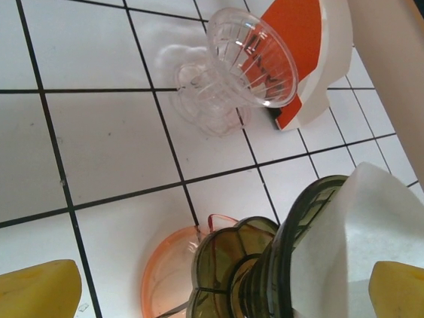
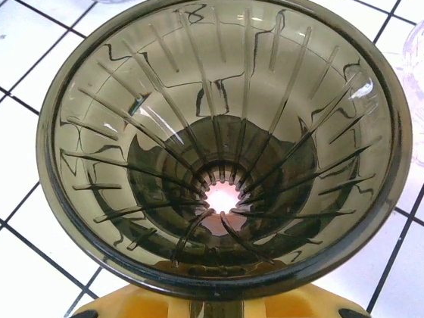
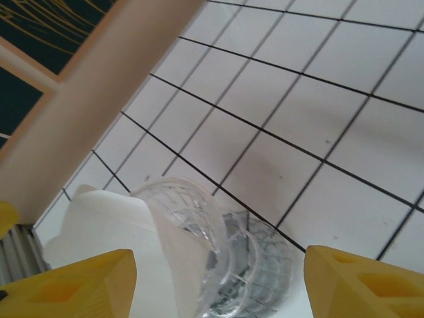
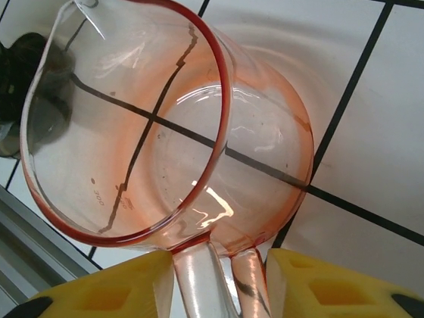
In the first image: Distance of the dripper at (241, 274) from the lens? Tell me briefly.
From the lens, the dripper at (241, 274) is about 17.3 cm away.
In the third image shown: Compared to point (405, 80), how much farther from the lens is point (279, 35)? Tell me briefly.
From the viewpoint, point (279, 35) is farther than point (405, 80) by approximately 12.5 cm.
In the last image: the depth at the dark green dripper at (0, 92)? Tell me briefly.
The camera sees the dark green dripper at (0, 92) at a depth of 17.2 cm.
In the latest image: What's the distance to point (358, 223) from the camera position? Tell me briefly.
The estimated depth of point (358, 223) from the camera is 13.4 cm.
